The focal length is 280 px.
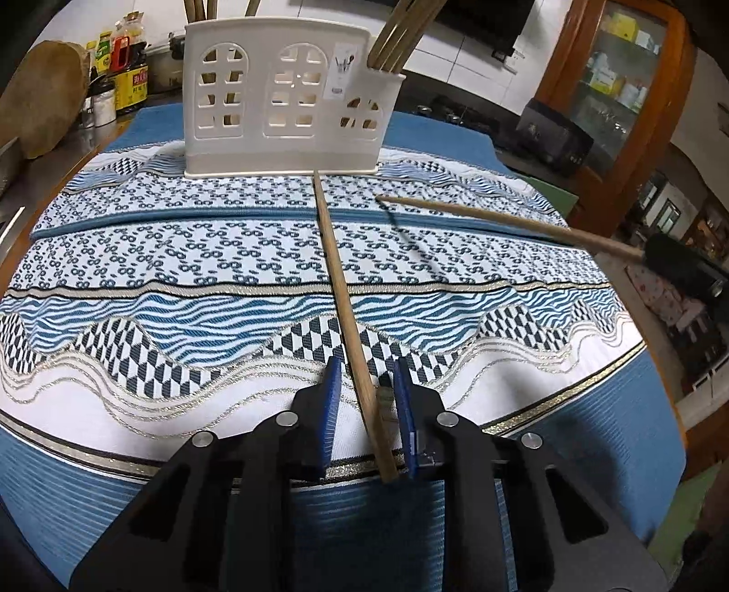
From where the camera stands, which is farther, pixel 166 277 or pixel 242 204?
pixel 242 204

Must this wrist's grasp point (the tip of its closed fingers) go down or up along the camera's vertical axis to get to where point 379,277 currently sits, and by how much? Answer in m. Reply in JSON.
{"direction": "up", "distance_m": 0.046}

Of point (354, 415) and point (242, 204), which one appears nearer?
point (354, 415)

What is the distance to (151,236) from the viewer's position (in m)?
0.151

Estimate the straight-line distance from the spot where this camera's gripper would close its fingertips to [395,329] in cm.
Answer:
3.4

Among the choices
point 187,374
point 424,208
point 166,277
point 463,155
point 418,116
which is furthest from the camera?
point 418,116

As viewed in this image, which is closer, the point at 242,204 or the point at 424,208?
the point at 242,204

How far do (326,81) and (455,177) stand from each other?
7.99 inches

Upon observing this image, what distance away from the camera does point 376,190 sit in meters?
0.245

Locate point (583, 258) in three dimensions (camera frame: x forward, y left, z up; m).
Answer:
(0.303, -0.300, 0.050)

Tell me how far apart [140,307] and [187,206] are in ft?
0.305

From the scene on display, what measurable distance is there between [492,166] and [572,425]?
16.73 inches

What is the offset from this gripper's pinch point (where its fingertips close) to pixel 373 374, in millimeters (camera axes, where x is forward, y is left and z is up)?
(5, -3, -4)

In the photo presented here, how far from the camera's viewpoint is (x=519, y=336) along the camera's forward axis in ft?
0.578

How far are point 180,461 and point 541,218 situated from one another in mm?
422

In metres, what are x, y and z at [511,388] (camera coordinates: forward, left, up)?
(0.147, -0.087, -0.056)

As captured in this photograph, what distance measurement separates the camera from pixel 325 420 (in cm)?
8.1

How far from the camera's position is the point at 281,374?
0.122 metres

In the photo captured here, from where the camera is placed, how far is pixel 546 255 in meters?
0.262

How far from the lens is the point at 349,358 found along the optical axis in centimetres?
13.5

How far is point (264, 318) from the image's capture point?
0.139 metres

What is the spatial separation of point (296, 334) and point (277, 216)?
100 millimetres

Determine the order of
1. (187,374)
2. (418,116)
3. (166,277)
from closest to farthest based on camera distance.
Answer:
1. (187,374)
2. (166,277)
3. (418,116)

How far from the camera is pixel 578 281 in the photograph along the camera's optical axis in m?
0.258

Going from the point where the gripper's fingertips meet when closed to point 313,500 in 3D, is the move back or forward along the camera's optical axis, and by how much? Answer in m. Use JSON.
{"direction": "back", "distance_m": 0.040}

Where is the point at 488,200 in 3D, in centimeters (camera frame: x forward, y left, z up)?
(30.5, -14.6, 11.5)

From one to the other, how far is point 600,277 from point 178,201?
48.1 cm
